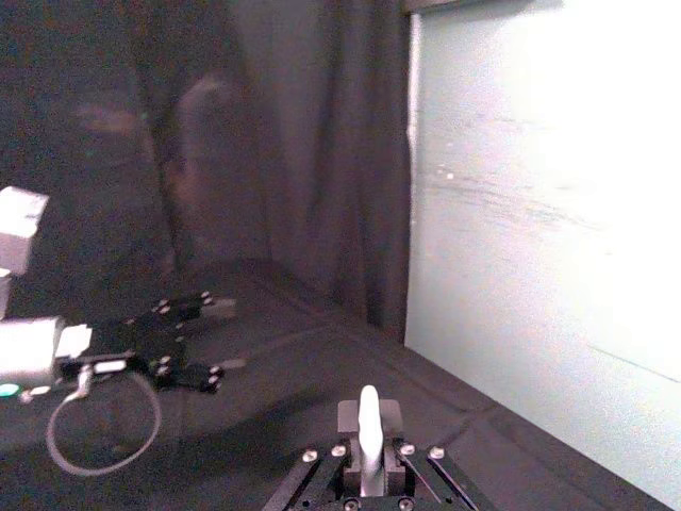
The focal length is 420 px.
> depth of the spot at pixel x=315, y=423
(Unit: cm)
44.5cm
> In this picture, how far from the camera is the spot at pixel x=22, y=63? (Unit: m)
0.614m
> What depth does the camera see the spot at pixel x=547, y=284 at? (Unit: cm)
71.3cm
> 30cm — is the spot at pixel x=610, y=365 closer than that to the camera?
no
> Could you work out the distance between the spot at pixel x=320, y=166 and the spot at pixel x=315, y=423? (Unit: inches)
21.8in
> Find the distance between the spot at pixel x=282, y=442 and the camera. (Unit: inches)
16.5in
